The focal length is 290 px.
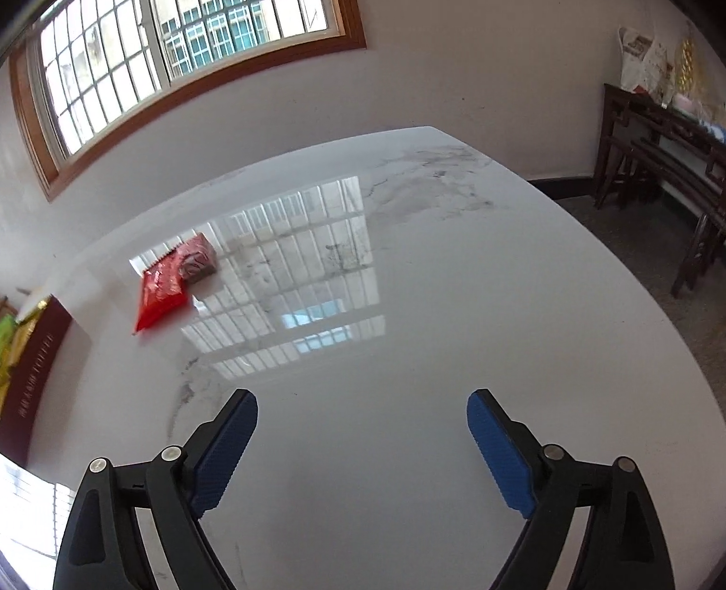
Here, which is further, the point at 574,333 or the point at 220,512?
the point at 574,333

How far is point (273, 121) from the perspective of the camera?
89.4 centimetres

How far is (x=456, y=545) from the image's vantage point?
0.079 meters

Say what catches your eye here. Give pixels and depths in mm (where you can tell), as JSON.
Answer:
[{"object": "window", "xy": [183, 52]}, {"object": "dark wooden console", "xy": [672, 147]}, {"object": "red packet", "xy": [160, 294], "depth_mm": 208}]

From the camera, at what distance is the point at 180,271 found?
8.62 inches

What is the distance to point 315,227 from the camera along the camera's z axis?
257 millimetres

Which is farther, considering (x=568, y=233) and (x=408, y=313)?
(x=568, y=233)

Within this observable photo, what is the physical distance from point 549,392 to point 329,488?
0.114 metres

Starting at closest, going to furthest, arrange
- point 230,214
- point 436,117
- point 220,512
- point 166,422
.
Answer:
point 220,512, point 166,422, point 230,214, point 436,117

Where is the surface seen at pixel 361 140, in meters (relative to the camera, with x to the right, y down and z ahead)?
(-0.002, -0.268, 0.456)

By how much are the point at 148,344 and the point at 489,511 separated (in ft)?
0.833

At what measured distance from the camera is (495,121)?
3.464 feet

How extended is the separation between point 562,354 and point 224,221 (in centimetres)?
35.4

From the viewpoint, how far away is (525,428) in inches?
3.03

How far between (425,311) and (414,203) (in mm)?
135

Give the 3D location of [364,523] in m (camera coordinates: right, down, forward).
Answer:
(0.001, 0.093, 0.092)

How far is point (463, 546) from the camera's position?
0.255ft

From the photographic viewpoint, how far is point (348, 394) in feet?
0.453
